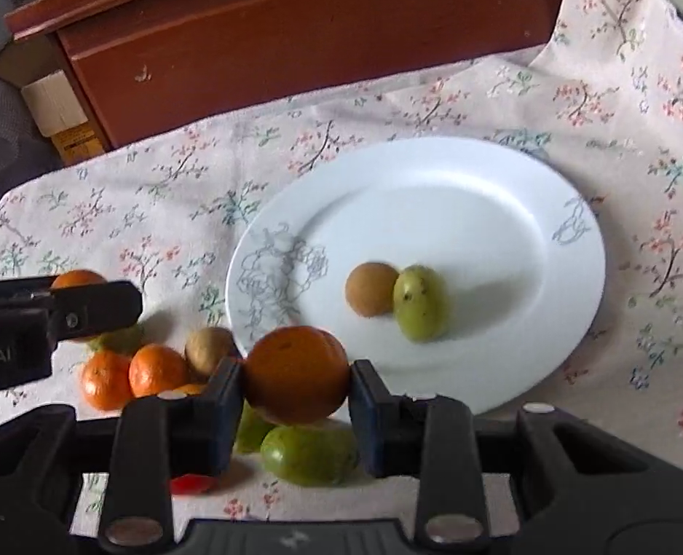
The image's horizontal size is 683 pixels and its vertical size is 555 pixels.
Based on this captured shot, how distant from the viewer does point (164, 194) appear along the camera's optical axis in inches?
15.78

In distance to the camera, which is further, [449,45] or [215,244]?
[449,45]

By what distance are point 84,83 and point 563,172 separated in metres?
0.39

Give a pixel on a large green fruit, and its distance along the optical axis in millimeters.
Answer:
[308, 452], 216 millimeters

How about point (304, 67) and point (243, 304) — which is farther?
point (304, 67)

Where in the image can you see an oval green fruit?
(419, 303)

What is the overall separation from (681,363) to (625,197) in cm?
12.2

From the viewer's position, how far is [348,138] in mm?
386

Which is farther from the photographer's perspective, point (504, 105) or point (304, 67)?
point (304, 67)

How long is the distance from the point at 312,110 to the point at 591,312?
27.6 centimetres

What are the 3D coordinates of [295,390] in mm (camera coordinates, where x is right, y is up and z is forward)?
(-11, -28, 133)

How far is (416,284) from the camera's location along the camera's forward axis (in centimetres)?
24.4

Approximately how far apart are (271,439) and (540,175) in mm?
216

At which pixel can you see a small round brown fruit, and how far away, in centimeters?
(371, 288), 26.4 centimeters

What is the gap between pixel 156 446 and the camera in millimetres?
77

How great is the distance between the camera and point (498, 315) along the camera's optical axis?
263 mm

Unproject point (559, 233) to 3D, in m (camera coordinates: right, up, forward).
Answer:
(0.120, 0.023, 0.280)

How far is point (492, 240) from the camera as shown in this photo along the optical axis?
297 millimetres

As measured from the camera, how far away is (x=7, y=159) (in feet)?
1.87

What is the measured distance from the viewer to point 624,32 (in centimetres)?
32.9
